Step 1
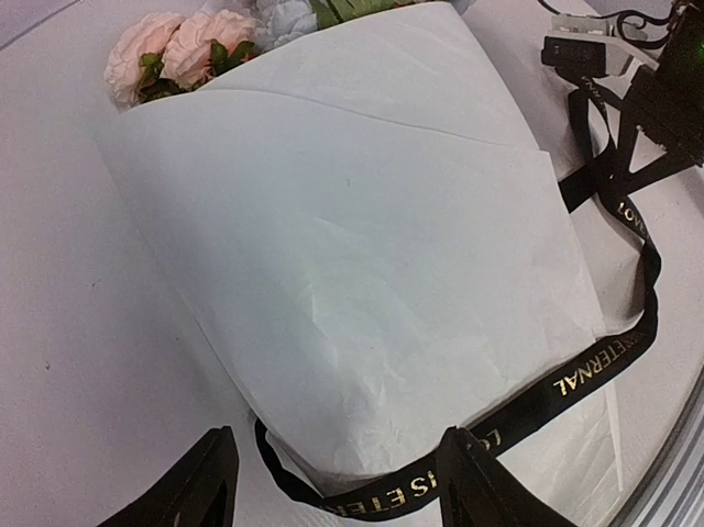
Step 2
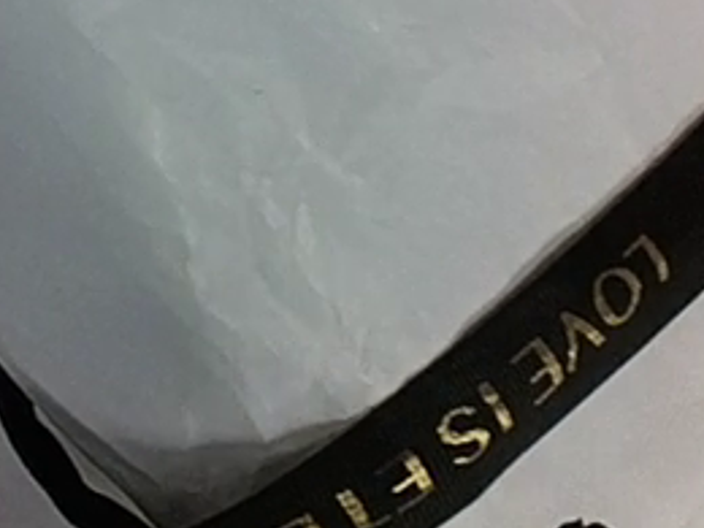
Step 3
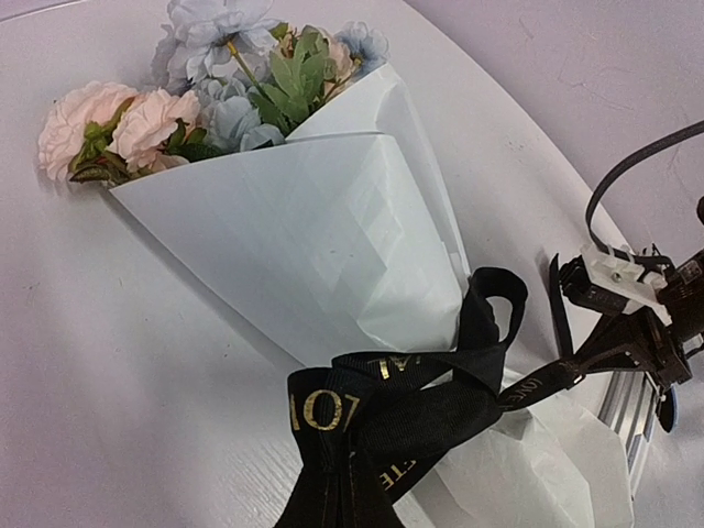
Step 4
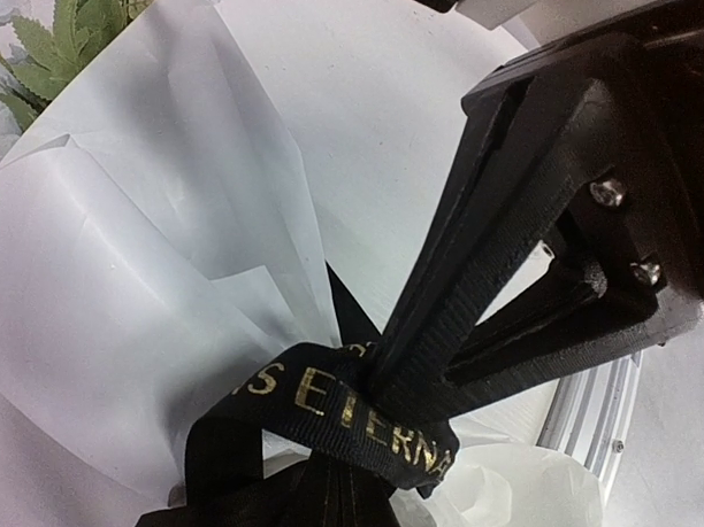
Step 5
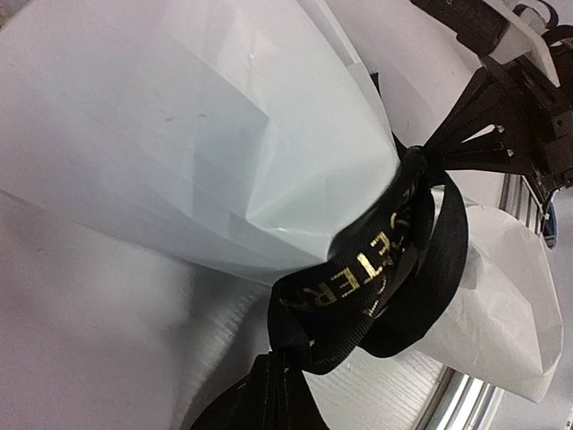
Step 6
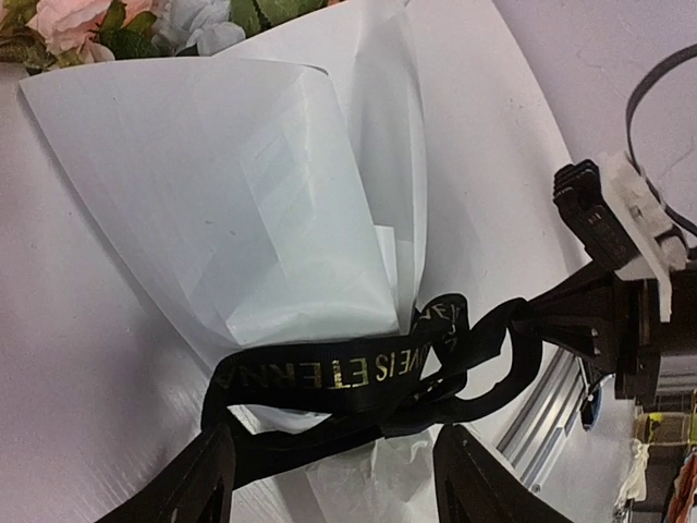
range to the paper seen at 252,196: 11 cm
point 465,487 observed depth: 7 cm
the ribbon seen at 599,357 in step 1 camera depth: 17 cm
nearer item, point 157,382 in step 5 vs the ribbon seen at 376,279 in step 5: the ribbon seen at 376,279 in step 5
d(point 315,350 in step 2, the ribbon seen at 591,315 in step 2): 5 cm
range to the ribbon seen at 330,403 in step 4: 8 cm
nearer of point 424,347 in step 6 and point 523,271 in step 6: point 424,347 in step 6
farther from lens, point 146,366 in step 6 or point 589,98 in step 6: point 589,98 in step 6
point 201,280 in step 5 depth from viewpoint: 14 cm
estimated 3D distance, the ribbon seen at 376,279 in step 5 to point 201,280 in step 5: 9 cm
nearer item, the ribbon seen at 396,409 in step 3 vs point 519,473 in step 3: the ribbon seen at 396,409 in step 3
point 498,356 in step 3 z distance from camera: 15 cm
